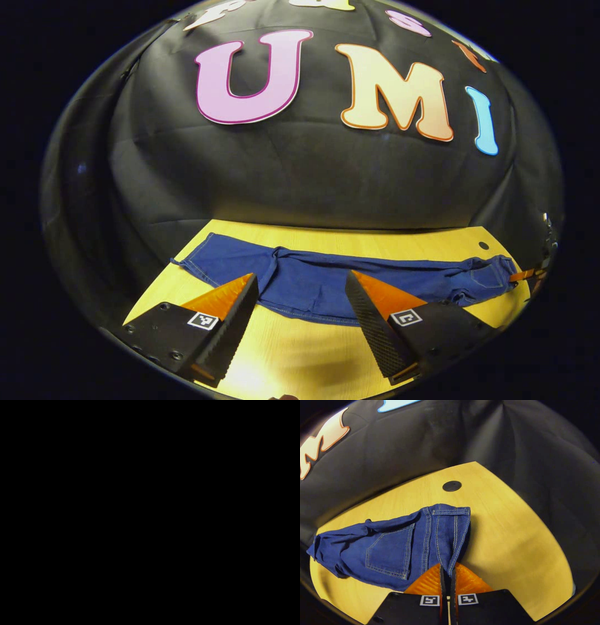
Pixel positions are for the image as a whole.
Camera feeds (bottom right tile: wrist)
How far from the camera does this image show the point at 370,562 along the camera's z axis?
0.154 meters

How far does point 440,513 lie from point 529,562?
0.603 feet

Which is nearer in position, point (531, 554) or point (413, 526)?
point (531, 554)

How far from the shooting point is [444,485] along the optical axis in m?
0.313

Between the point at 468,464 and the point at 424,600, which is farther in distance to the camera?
the point at 468,464

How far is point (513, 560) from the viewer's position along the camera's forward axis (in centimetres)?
14.4

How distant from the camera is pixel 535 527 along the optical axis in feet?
0.573

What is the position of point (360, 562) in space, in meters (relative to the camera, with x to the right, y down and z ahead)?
(-0.180, 0.114, 0.152)

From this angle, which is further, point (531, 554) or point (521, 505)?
point (521, 505)

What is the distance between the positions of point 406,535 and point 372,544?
85 millimetres

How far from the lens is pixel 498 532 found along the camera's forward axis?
7.32 inches

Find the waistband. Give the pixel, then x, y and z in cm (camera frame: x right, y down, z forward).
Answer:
(451, 526), at (0.2, 2.5, 17.5)

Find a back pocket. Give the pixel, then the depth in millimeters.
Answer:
(390,551), 170 millimeters

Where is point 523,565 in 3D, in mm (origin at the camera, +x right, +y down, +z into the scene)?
(118, 94, 133)

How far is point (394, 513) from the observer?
0.904 ft

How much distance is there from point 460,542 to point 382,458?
0.336 m

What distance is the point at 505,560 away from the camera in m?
0.148

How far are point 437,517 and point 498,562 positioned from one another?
13.3 cm

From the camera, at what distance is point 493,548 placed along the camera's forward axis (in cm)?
16.8
